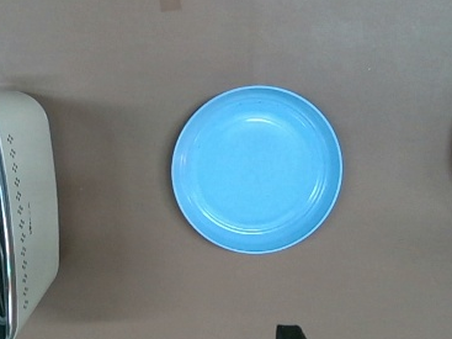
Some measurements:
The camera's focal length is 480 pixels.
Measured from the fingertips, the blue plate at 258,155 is 42.8 cm away.
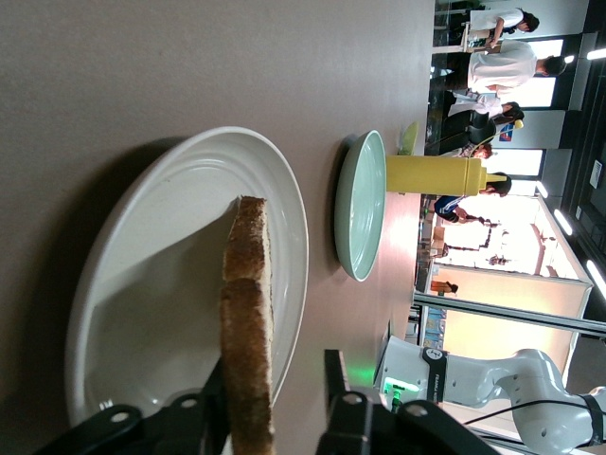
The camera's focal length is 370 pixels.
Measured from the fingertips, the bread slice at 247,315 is 5.9 cm away.
